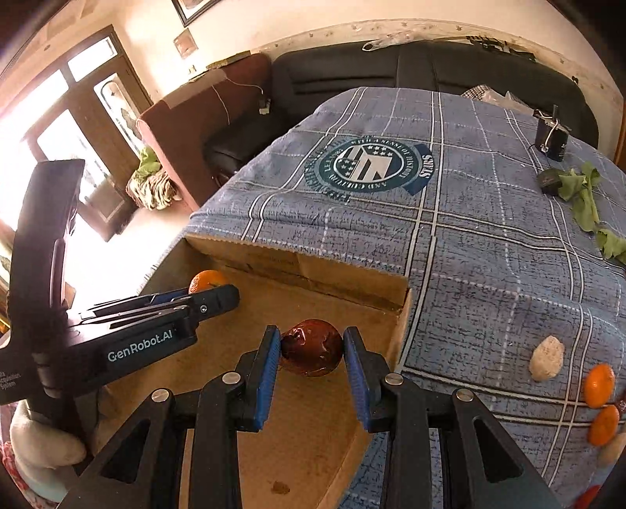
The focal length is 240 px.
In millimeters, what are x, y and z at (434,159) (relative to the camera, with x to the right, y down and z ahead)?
(146, -130, 232)

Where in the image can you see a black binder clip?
(551, 137)

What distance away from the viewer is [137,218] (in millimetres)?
2170

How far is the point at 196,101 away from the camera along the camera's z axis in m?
0.985

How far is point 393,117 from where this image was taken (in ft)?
1.027

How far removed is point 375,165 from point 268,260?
0.173 metres

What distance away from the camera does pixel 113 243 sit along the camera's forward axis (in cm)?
210.0

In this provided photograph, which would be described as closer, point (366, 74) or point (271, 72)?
point (366, 74)

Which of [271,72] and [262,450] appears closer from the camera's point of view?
[262,450]

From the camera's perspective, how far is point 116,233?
2.222 meters

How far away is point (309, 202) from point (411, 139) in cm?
18.5

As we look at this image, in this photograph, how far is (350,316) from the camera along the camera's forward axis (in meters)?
0.156

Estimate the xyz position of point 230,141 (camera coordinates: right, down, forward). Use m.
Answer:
(-0.423, -0.688, 1.108)

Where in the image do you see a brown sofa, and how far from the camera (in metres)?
(183, 129), 1.025 metres

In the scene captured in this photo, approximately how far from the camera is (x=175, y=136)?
1.010 meters

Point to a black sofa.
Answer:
(391, 66)

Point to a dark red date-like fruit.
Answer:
(312, 347)

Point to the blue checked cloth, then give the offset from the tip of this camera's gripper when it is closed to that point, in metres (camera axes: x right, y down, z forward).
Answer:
[489, 242], offset (0.149, -0.059, 0.029)

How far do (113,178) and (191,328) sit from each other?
324.8 centimetres

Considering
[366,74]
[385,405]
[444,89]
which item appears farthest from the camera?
[366,74]

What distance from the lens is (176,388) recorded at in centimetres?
15.4

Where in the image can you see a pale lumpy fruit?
[547,358]

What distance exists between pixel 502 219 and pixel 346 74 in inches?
47.37
